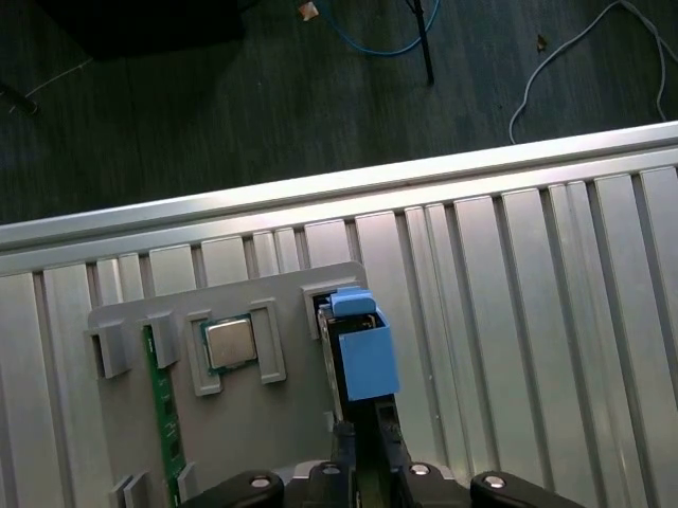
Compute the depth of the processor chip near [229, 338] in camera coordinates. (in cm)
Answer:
Looks like 29.7 centimeters.
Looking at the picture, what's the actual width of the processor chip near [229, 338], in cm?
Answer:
I'd estimate 3.3 centimeters.
